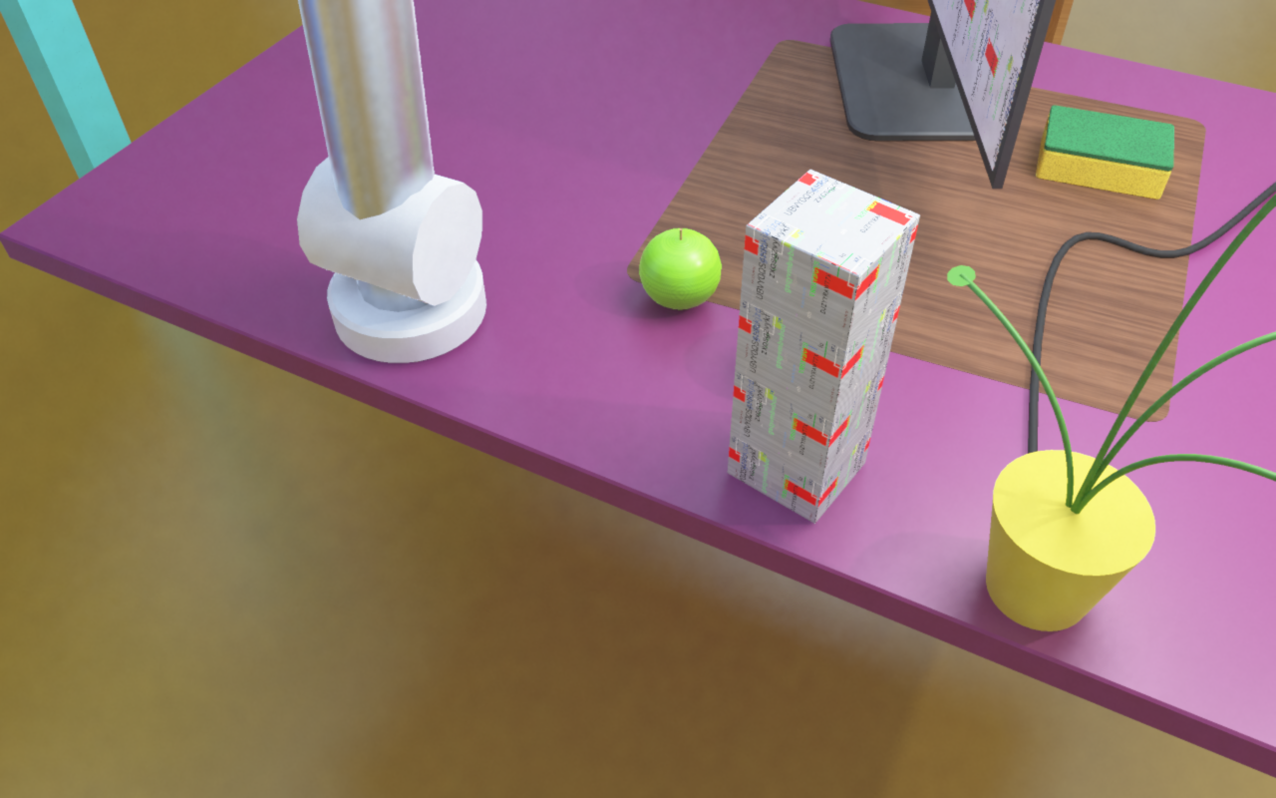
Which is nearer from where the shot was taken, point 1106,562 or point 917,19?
point 1106,562

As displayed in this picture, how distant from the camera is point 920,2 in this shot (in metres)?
2.32

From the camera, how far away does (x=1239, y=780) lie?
128.2 cm

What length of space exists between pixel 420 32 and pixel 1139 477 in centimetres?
89.2

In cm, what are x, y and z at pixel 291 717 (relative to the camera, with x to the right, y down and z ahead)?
(-43.4, 39.9, 135.2)

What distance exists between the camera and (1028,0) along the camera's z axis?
0.79 m

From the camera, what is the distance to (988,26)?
0.88m

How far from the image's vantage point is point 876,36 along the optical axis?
1.19 m

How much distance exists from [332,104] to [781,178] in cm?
45.2

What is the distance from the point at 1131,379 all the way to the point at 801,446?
0.31m

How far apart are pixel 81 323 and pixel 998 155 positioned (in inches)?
62.70

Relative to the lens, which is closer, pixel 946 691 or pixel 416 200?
pixel 416 200

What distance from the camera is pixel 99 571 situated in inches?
59.27

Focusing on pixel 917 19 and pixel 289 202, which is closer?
pixel 289 202

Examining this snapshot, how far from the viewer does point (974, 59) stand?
3.024ft

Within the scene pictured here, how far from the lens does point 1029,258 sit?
37.10 inches

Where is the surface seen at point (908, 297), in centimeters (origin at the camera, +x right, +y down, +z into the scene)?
(22.8, -8.5, 91.0)
